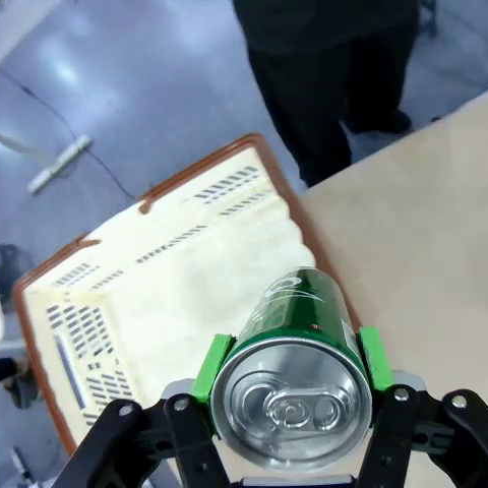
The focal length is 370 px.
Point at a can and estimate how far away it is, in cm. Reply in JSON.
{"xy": [292, 401], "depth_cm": 10.7}
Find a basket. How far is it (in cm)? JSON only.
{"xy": [122, 312], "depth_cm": 56.6}
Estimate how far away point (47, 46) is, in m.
1.84
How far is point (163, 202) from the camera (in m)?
0.38
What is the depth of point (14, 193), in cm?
170.9
